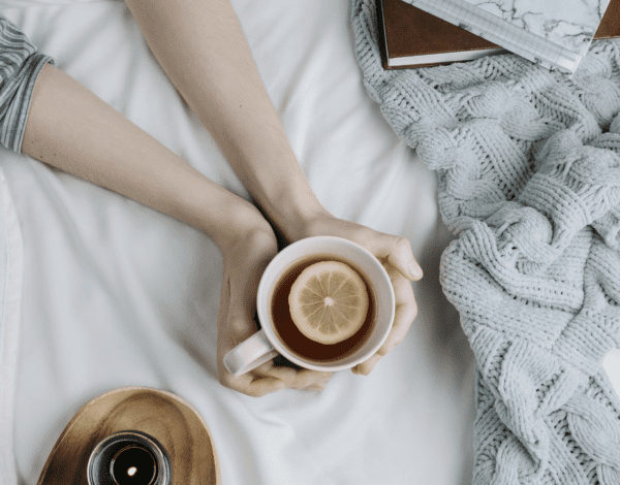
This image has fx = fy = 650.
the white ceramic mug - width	87 mm
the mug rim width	87 mm
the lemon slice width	56 mm
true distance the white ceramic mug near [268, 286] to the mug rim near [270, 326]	29 mm
